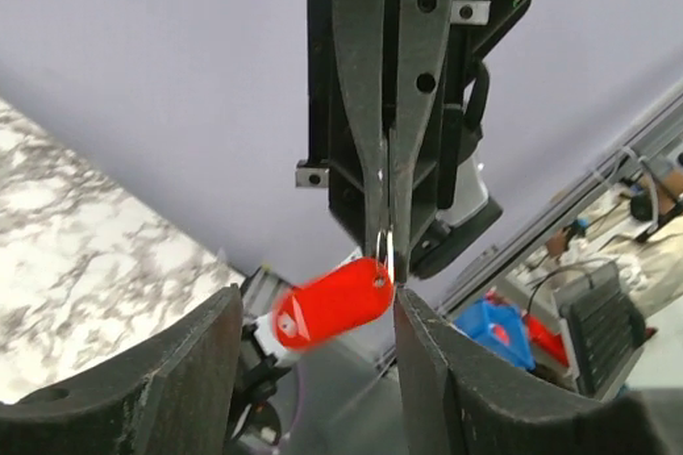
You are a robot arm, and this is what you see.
Prompt: narrower than 5 centimeters, the red tag seen at (354,295)?
(A) No
(B) Yes
Response: B

Prompt: Can u tell how long the red tag seen at (354,295) is
(A) 4.6 centimeters
(B) 8.3 centimeters
Response: A

